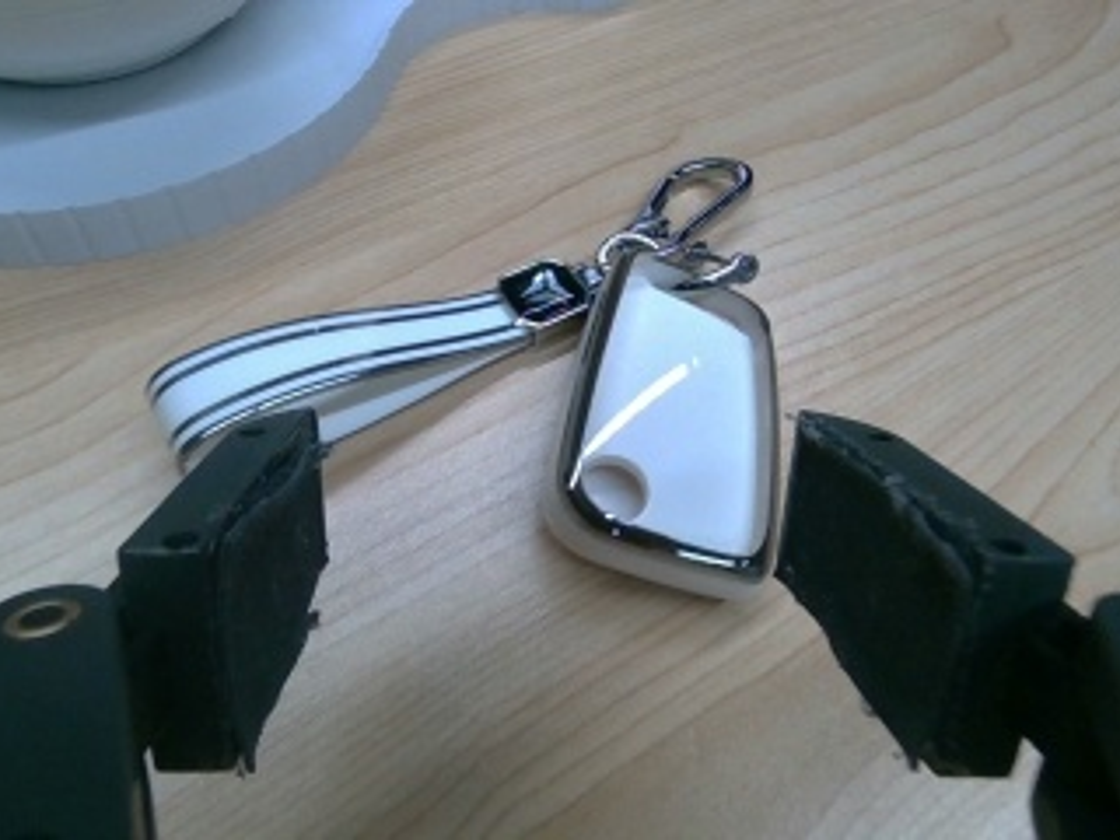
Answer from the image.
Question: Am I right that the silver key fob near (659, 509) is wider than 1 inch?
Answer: yes

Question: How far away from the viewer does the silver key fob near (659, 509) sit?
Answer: It's roughly 0.130 meters from the lens.

